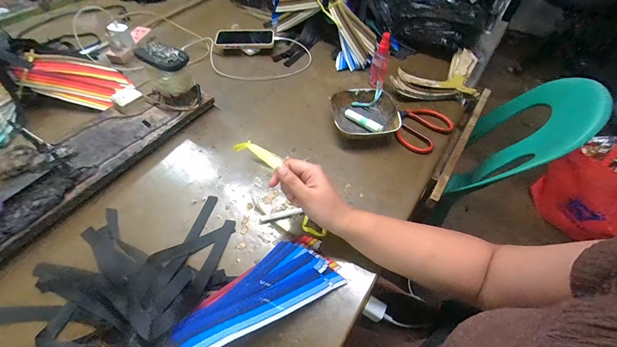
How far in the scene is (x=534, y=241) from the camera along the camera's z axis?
3.915 feet

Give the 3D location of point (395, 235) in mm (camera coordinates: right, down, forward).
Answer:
(114, 82, 355)

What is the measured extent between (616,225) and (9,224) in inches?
68.76

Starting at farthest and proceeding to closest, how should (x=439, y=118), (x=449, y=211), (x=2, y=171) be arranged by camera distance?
(x=449, y=211) > (x=439, y=118) > (x=2, y=171)

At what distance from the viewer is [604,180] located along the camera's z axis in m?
1.045

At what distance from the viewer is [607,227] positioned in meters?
1.050

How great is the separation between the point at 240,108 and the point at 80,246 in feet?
1.195

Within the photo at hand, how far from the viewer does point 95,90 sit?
592 millimetres

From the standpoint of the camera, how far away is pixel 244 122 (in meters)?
0.558

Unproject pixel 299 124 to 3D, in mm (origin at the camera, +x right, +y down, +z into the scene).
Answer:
(-20, -105, 573)

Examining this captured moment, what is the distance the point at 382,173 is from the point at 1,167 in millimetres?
585

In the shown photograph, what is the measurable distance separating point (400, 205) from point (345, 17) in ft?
1.548

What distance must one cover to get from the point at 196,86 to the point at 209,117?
65 millimetres

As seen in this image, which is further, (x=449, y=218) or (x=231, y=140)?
(x=449, y=218)

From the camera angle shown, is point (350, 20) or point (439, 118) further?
point (350, 20)

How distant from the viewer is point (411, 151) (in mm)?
516

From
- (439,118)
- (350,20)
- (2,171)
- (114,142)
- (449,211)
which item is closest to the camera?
(2,171)

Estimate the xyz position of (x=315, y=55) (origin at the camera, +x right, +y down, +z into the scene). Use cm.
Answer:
(1.9, -31.7, 72.4)

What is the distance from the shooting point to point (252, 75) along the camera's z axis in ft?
2.204

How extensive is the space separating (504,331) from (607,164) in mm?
1316

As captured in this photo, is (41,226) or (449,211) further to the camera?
(449,211)

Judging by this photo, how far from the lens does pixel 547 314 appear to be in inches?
7.97

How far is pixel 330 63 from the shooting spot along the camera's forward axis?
0.695 meters
